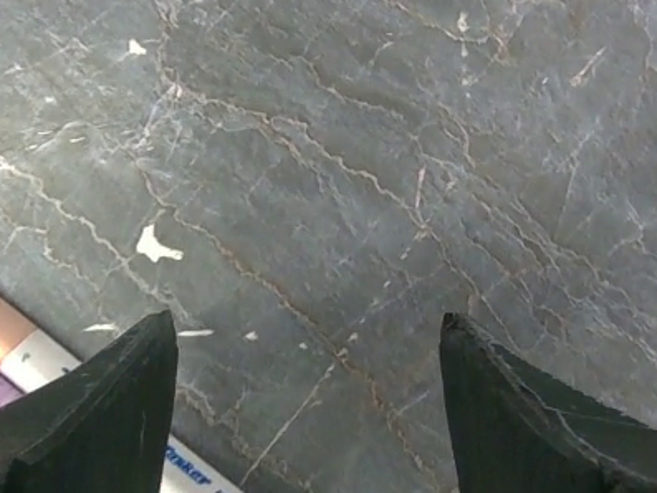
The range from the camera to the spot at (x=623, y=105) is 180 millimeters.
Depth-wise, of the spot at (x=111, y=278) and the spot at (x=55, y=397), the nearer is the spot at (x=55, y=397).
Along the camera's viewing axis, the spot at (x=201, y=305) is 169 millimeters out.
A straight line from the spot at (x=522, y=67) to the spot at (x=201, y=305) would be 97 millimeters long.
